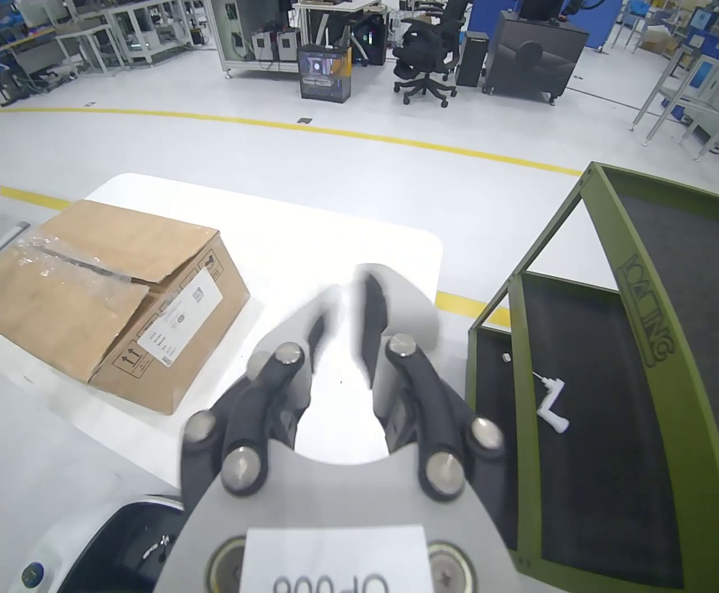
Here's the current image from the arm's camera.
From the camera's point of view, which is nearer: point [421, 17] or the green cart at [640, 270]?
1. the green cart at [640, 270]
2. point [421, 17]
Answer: 1
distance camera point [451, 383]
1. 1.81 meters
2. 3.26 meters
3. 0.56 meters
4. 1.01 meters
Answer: 4
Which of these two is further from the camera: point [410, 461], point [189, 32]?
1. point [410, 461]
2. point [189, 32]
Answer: 2
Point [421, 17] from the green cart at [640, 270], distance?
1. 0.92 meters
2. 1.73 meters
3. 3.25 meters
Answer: 3
